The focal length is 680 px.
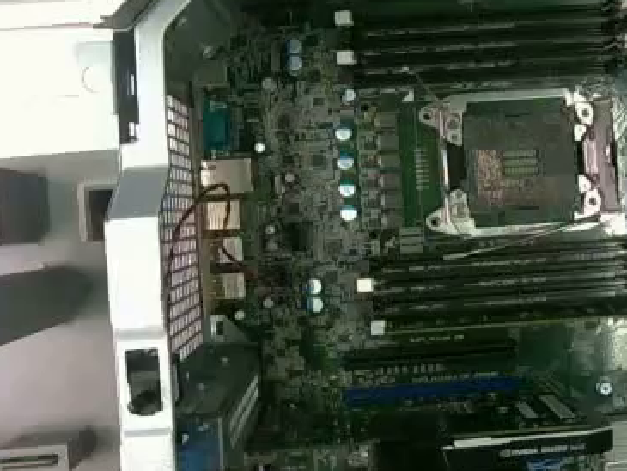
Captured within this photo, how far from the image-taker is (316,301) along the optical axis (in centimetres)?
35.5

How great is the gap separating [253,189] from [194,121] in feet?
0.144

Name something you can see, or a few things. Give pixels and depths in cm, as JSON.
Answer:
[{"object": "green motherboard", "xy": [335, 334], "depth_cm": 36.3}]

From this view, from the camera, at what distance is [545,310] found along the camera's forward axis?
355 millimetres

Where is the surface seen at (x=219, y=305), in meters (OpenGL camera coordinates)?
(-0.047, -0.035, -0.354)

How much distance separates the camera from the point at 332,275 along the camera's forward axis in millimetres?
361

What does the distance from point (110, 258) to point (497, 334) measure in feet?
0.720

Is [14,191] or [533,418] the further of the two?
[14,191]

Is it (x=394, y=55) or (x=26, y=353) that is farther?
(x=26, y=353)

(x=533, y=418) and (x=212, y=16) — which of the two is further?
(x=533, y=418)

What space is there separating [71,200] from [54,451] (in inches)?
5.06

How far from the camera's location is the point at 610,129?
1.142 ft

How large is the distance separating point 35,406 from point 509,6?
0.333 metres

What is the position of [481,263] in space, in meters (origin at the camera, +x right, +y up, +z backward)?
(0.089, -0.015, -0.356)

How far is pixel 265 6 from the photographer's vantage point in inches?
14.14

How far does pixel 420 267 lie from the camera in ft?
1.173

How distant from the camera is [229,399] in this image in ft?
0.936

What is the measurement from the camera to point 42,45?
0.380 meters
